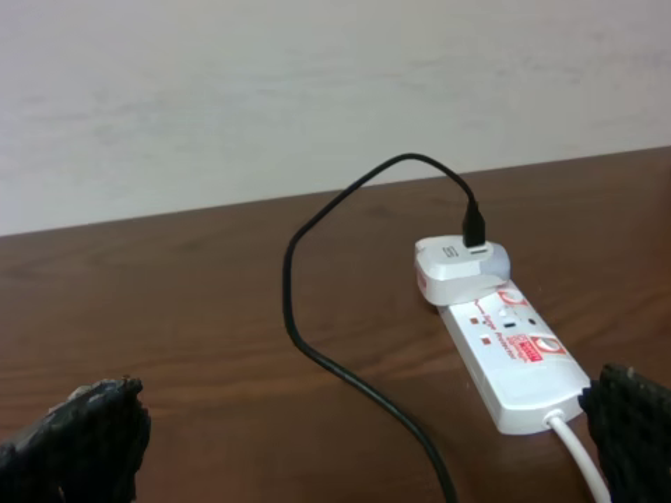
The lateral shift required before the jaws line up with the white adapter at (463,273) is 80 millimeters to the right.
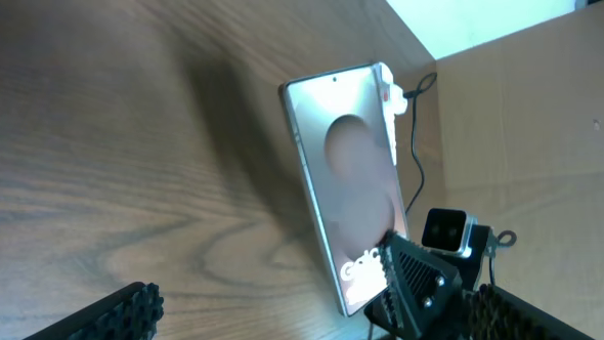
The lateral shift required before the jaws line up with the phone at (340,102) is 16 millimeters to the right.
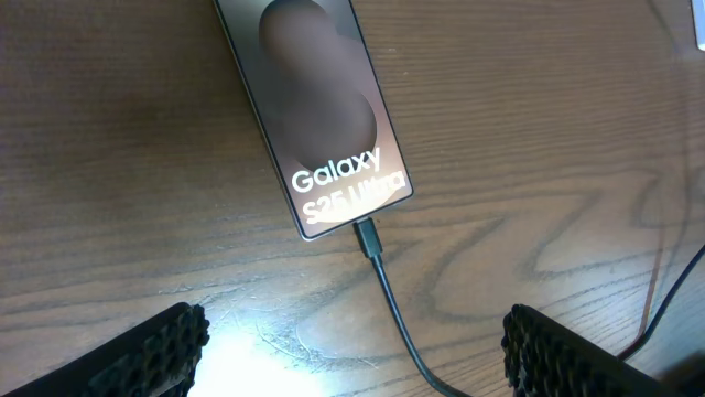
The lateral shift required before the jaws line up with the phone at (297,42) is 32 millimeters to the left.
